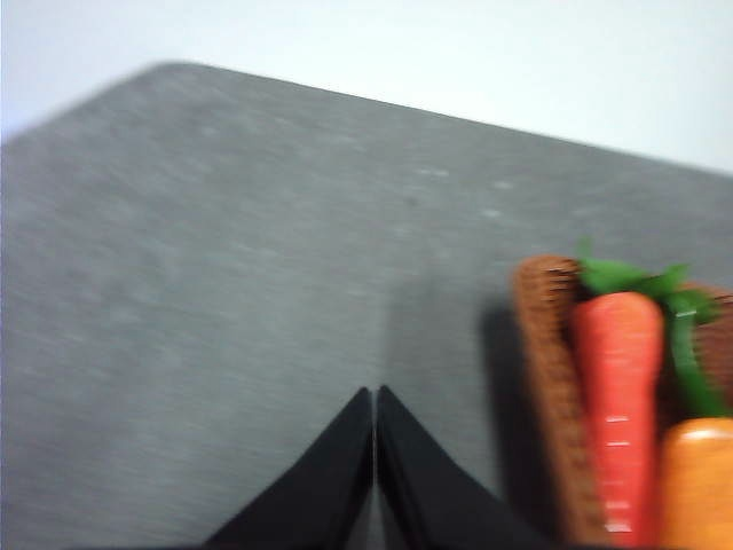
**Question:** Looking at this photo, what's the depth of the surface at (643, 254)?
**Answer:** 0.481 m.

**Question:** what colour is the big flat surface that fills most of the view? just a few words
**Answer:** dark grey

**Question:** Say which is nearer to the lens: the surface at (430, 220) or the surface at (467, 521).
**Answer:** The surface at (467, 521).

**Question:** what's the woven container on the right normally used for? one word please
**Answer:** holding

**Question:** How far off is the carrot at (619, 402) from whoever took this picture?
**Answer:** 0.240 m.

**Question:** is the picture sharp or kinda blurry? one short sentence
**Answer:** the picture is rather blurry.

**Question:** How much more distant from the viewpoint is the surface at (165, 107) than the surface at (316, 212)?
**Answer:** 0.121 m.

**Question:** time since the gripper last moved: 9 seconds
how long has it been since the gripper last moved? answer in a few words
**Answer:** 9 seconds

